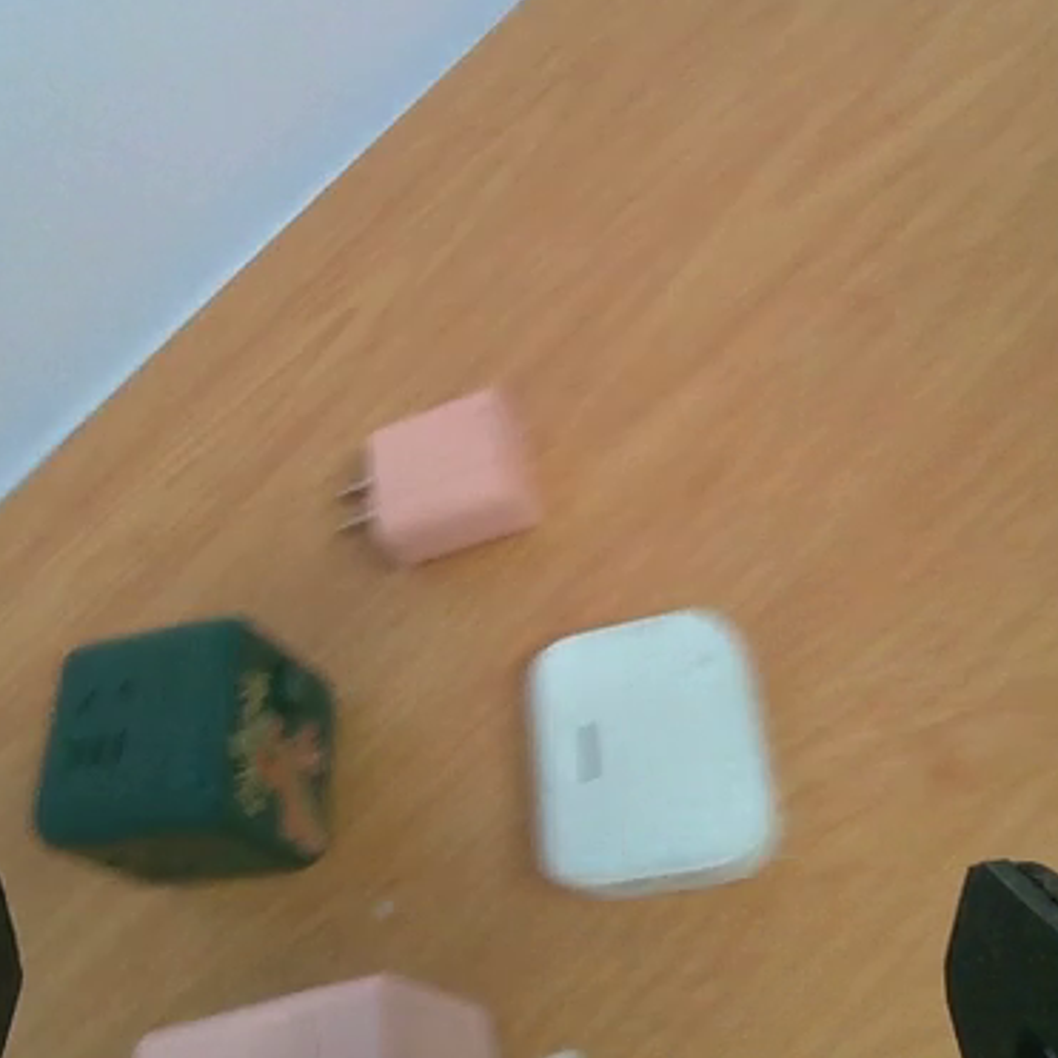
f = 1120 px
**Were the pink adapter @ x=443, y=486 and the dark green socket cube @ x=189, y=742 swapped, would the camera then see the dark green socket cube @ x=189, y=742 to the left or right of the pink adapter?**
Right.

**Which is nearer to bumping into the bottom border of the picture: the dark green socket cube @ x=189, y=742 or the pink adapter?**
The dark green socket cube.

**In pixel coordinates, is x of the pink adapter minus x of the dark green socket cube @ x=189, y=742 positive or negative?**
Positive.

